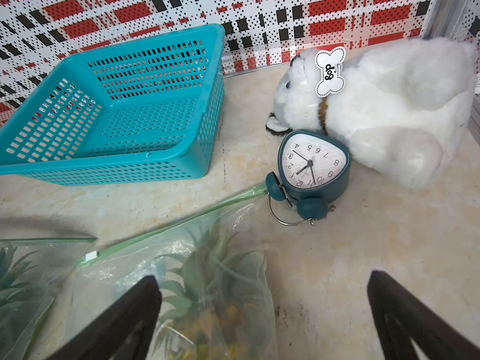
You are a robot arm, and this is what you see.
1. If you faced the camera, which of your ears, right or left, would be farther from the teal clock at [315, 158]?
right
2. To keep a tool well away from the white plush toy at [397, 114], on which side of the green zip strip at [258, 190] should it wait, right or left in the image?
left
3. If this photo were rotated 180 degrees, which would then sit nearer the top edge, the white plush toy at [397, 114] or the green zip strip at [258, 190]?
the green zip strip
4. Reading the scene right to left like a line of text, which comes first, the teal clock at [315, 158] or the white plush toy at [397, 114]?
the white plush toy
